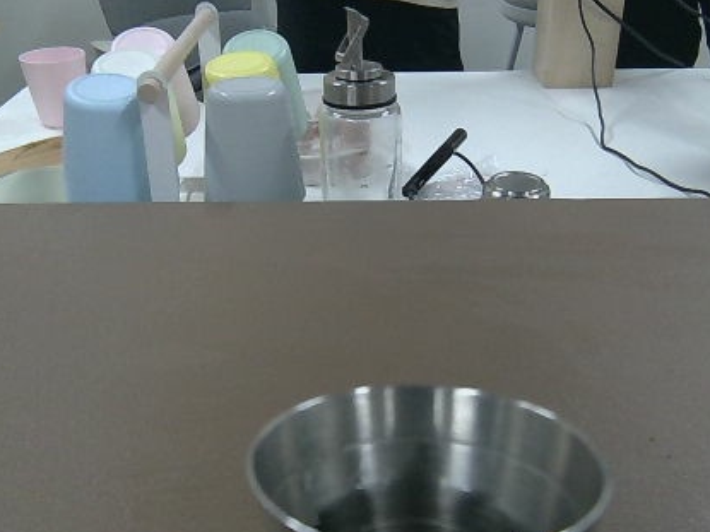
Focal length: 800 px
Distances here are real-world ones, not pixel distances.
Q: Distance of the spot at [189, 219] relative to the spot at [661, 526]?
A: 0.326 m
Q: Estimate the distance from the camera to the spot at [661, 526].
A: 0.275 m
Q: The spot at [349, 288] is how far from the camera?
A: 0.421 m
Q: Range to the spot at [4, 281]?
A: 0.429 m
Q: Camera distance of the spot at [189, 219]?
A: 0.495 m
Q: What depth would a depth sensor at the camera report for the spot at [60, 416]?
A: 0.330 m
Q: Could you check which is nearer to the camera, the spot at [387, 161] or the spot at [21, 389]?
A: The spot at [21, 389]
